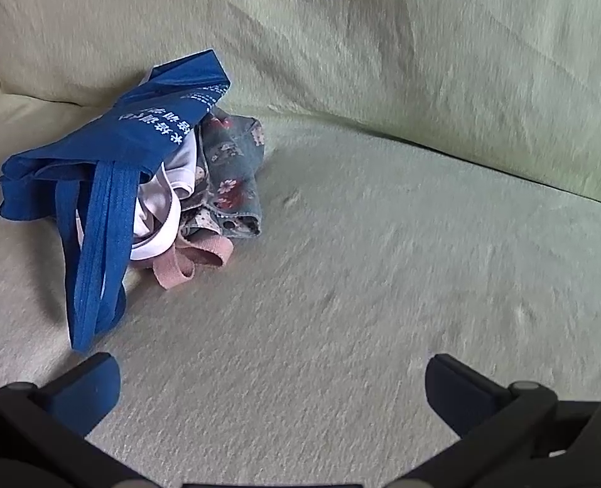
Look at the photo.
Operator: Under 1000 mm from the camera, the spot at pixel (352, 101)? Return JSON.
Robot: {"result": true}
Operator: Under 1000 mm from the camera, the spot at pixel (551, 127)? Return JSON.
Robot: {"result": true}
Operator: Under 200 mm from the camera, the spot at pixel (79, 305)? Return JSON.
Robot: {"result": false}
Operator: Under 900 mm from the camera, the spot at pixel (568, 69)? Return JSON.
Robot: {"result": true}
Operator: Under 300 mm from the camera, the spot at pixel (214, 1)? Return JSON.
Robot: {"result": false}
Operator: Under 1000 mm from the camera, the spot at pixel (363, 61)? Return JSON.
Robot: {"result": true}
